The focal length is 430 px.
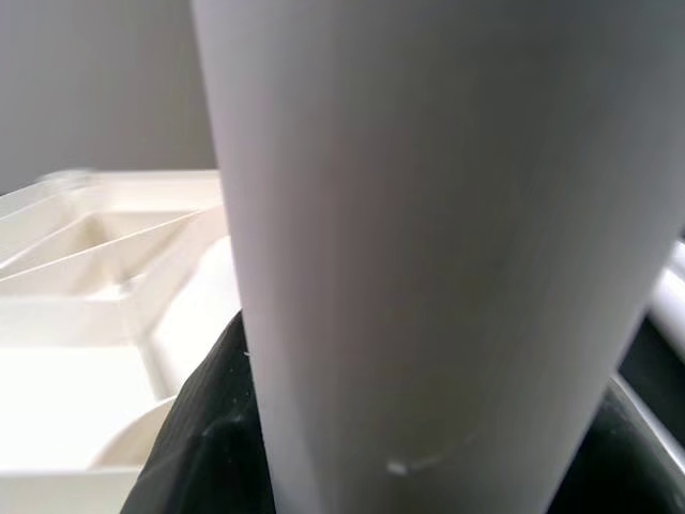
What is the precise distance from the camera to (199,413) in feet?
0.20

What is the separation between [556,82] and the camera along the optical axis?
0.129 feet

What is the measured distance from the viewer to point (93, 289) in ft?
1.01

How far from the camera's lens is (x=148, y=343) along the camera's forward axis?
24.9 centimetres

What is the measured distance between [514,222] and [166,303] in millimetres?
293

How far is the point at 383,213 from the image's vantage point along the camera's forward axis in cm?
4.5

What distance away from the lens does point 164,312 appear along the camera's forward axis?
28.6 cm

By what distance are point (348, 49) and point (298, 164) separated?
0.041 ft

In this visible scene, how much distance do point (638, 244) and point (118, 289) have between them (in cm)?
33.6

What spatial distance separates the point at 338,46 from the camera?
0.04 m

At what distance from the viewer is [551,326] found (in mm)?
51

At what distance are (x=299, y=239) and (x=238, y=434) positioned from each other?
0.098 feet

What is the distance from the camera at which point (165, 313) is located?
0.29 meters

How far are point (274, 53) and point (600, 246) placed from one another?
0.04 meters

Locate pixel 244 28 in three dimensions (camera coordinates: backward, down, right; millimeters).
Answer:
(-45, -23, -10)

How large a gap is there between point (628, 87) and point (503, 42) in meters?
0.01

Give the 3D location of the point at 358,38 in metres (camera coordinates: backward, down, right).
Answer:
(-0.040, -0.020, 0.001)

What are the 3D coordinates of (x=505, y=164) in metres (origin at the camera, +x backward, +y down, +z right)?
(-0.042, -0.009, 0.016)
